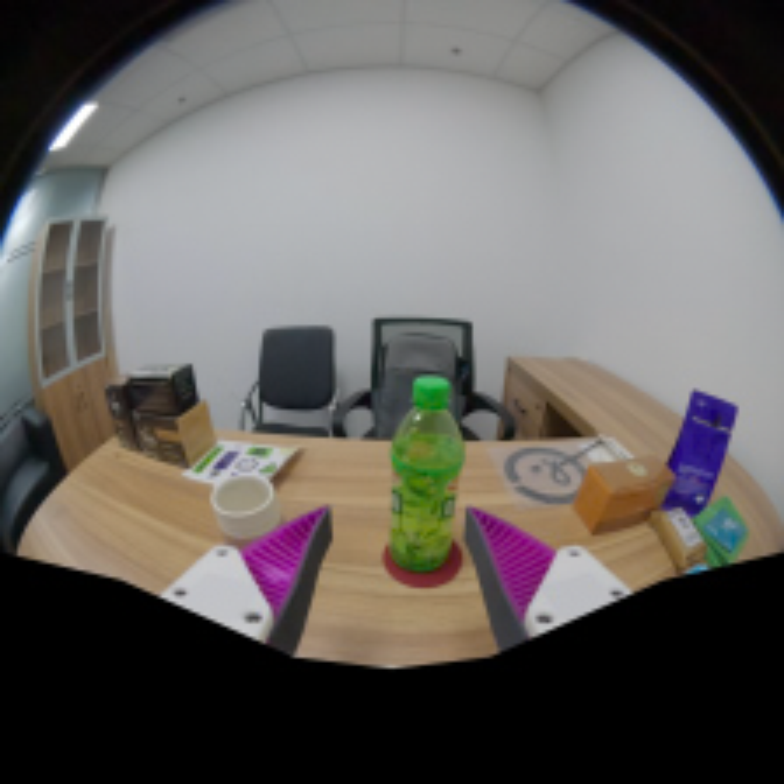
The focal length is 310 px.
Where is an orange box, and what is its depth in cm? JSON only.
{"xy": [621, 495], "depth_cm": 27.3}
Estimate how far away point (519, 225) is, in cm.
138.2
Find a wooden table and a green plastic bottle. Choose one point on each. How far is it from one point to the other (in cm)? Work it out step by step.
Wooden table: at (351, 603), depth ≈ 24.1 cm
Green plastic bottle: at (425, 481), depth ≈ 23.2 cm
Offset in the image plane ≈ 15.0 cm
Depth offset = 24.1 - 23.2 = 0.9 cm
Total distance = sqrt(offset in the image plane^2 + depth offset^2) = sqrt(15.0^2 + 0.9^2) = 15.0 cm
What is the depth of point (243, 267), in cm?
146.2
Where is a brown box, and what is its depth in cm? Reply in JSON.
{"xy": [155, 414], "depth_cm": 40.2}
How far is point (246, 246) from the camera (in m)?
1.424
